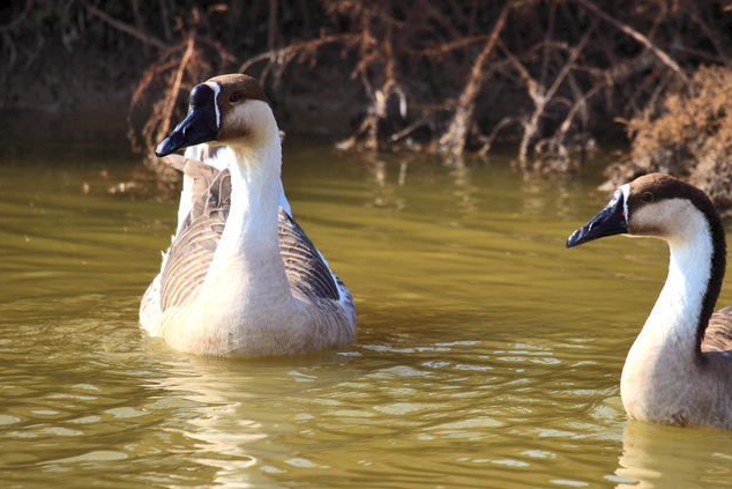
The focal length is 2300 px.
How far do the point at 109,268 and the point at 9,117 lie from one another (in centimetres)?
1412

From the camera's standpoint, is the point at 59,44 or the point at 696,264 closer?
the point at 696,264

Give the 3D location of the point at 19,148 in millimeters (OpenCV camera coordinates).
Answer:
(-3849, -1062, 25693)

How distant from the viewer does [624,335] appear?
1370 cm

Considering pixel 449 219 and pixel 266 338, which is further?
pixel 449 219

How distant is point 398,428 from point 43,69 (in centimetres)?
2214

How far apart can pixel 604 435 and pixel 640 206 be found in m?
1.08

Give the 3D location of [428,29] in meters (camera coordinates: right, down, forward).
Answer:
(0.78, -2.67, 28.60)

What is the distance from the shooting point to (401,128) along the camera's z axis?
97.5 ft

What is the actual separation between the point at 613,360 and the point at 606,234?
2098 mm

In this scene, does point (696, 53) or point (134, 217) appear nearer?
point (134, 217)

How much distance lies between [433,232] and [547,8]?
12.7 meters

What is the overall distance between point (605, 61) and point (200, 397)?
70.2 ft

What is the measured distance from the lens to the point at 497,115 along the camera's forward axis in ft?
103

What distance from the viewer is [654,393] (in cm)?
1045

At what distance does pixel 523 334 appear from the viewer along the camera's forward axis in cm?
1373

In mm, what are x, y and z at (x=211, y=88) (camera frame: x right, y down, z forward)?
(-820, -830, 12296)

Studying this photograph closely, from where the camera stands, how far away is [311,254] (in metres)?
14.5

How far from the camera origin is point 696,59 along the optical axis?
30.7m

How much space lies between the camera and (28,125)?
2898 centimetres

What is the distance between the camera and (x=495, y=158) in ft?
90.0

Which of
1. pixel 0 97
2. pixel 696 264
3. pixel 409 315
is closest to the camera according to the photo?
pixel 696 264

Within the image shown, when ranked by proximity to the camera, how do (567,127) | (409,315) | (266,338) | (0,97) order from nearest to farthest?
(266,338) < (409,315) < (567,127) < (0,97)
